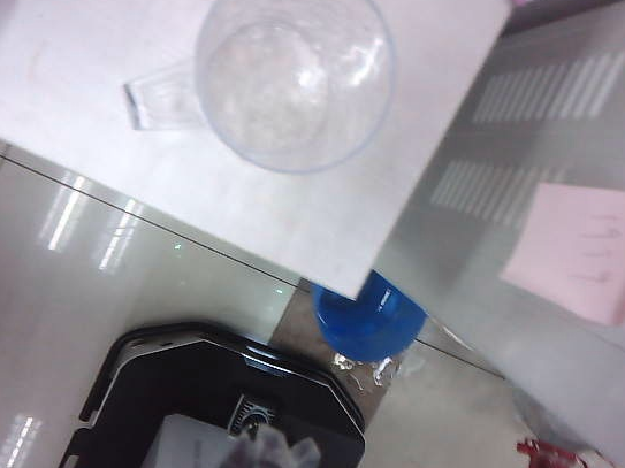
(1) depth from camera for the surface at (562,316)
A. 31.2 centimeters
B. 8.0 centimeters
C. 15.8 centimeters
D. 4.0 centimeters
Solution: A
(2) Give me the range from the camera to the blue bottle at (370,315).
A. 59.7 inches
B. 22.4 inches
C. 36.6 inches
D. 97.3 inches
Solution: C
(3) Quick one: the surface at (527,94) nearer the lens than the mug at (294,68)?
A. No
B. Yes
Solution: A
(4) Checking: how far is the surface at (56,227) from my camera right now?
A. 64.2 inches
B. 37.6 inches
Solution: B
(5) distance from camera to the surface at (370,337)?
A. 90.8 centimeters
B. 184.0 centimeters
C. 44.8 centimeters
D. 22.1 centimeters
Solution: A
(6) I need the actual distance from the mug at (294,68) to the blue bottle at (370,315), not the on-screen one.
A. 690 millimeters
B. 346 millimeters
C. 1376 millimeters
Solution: A
